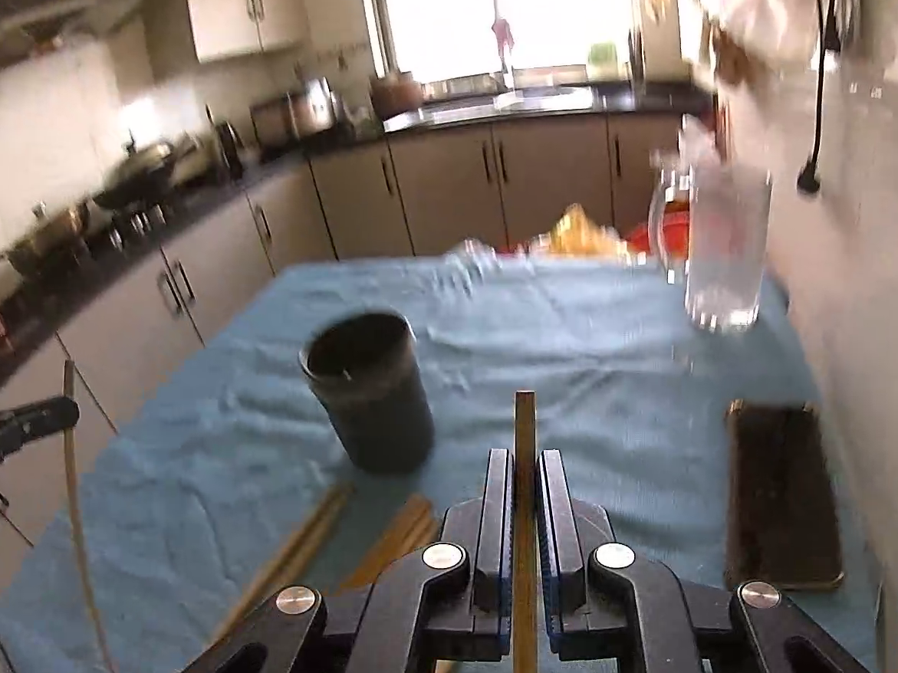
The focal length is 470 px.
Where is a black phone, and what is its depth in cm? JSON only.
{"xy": [782, 500], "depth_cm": 26.9}
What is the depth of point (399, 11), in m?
1.762
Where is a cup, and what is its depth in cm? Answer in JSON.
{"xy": [356, 393], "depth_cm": 29.4}
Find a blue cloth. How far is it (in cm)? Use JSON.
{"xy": [199, 490], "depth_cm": 33.7}
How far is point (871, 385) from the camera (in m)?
0.420
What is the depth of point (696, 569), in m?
0.251
